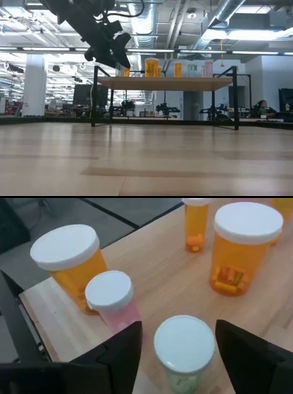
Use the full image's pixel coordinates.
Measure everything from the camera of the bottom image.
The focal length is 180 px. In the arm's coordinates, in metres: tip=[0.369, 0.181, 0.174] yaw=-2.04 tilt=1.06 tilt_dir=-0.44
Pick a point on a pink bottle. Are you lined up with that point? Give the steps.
Pink bottle: at (113, 301)
Where the gripper would land if lowered straight down: (178, 350)
Error right in the picture ≈ -0.034 m
Error up in the picture ≈ 0.002 m
Picture right, in the arm's axes = (cos(yaw), sin(yaw)) = (cos(-2.04), sin(-2.04)) = (-0.452, -0.892)
Picture up, in the arm's axes = (-sin(yaw), cos(yaw)) = (0.892, -0.452)
Move = error right * picture right + error up * picture up = -0.034 * (-0.452, -0.892) + 0.002 * (0.892, -0.452) = (0.017, 0.029) m
New position = tip + move = (0.369, 0.181) + (0.017, 0.029) = (0.386, 0.210) m
Length of the move = sqrt(0.017^2 + 0.029^2) = 0.034 m
Lined up (within 0.02 m)? 0.034 >= 0.02, so no
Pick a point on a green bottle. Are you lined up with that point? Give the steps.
Green bottle: at (183, 353)
Where the gripper would land if lowered straight down: (178, 350)
Error right in the picture ≈ 0.000 m
Error up in the picture ≈ -0.027 m
Picture right, in the arm's axes = (cos(yaw), sin(yaw)) = (cos(-2.04), sin(-2.04)) = (-0.452, -0.892)
Picture up, in the arm's axes = (-sin(yaw), cos(yaw)) = (0.892, -0.452)
Move = error right * picture right + error up * picture up = 0.000 * (-0.452, -0.892) + (-0.027) * (0.892, -0.452) = (-0.024, 0.012) m
New position = tip + move = (0.369, 0.181) + (-0.024, 0.012) = (0.345, 0.193) m
Length of the move = sqrt((-0.024)^2 + 0.012^2) = 0.027 m
Lined up (within 0.02 m)? 0.027 >= 0.02, so no
